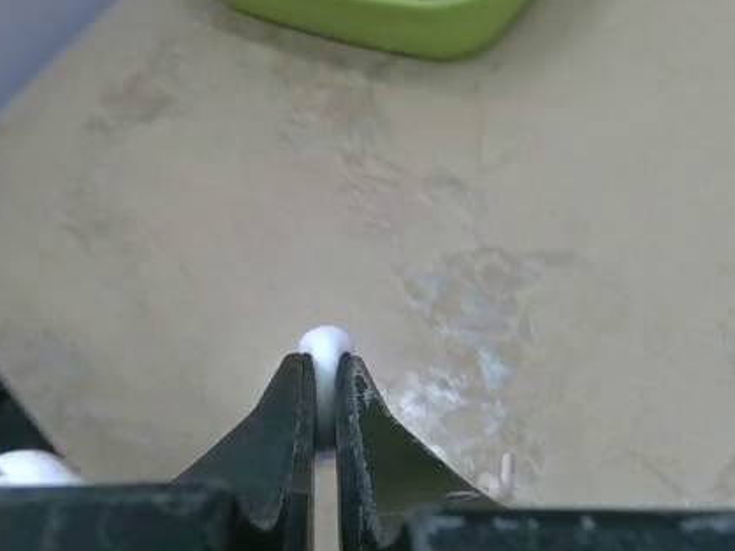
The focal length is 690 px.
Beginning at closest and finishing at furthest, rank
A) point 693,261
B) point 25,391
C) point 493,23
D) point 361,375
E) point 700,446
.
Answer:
point 361,375 → point 700,446 → point 693,261 → point 25,391 → point 493,23

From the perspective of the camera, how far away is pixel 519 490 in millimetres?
399

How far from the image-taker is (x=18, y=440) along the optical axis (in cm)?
24.4

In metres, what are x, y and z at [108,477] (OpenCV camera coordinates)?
(-0.176, 0.137, 0.458)

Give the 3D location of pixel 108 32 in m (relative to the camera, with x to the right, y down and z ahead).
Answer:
(-0.274, -0.256, 0.718)

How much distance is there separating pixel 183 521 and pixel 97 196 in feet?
2.01

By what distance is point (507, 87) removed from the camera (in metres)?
0.56

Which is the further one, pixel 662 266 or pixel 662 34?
pixel 662 34

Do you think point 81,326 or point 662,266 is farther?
point 81,326

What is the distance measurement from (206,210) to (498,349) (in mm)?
263

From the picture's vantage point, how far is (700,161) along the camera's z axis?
1.589ft

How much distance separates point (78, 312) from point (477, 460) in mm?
329

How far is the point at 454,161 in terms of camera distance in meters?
0.53

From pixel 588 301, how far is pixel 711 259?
0.266 feet

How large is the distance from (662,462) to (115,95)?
0.56 metres

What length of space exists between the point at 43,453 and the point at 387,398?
0.24 meters

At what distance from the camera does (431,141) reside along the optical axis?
54.5cm

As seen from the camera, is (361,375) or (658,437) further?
(658,437)

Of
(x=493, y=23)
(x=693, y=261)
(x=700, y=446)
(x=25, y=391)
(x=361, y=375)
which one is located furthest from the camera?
(x=493, y=23)

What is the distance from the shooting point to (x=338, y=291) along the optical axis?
49.4 cm

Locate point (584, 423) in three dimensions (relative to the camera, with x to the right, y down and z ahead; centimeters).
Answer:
(12.7, 8.7, 41.1)

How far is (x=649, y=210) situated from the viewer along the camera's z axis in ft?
1.55

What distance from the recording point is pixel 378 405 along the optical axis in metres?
0.11
